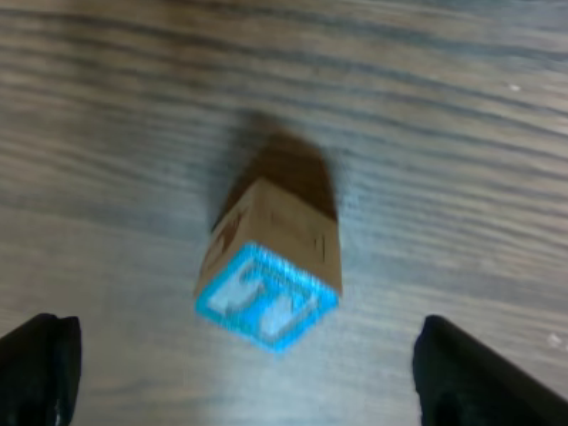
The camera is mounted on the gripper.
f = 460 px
* **horizontal and vertical end effector correction for the blue-faced cube:** 1.1 cm to the right; 0.1 cm up
* **remaining stroke from the jaw tips to the blue-faced cube:** 2.1 cm
